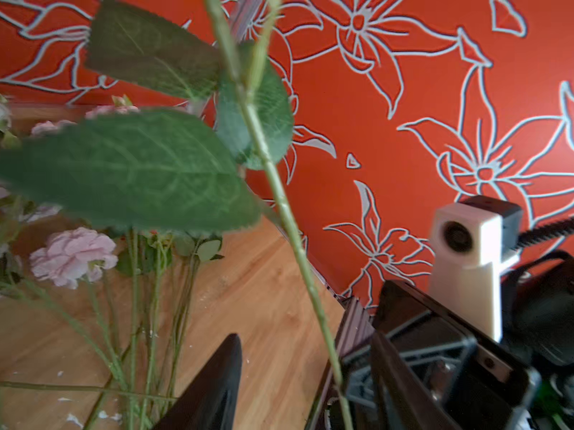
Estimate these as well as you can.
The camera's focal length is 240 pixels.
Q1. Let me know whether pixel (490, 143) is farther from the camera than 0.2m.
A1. Yes.

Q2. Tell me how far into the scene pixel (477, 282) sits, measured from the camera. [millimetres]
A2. Roughly 150mm.

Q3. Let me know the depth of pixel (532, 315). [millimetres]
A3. Roughly 173mm.

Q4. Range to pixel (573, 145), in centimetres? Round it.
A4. Roughly 40cm.

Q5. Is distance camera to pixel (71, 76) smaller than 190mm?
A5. No.

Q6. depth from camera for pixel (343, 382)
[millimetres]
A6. Roughly 131mm.

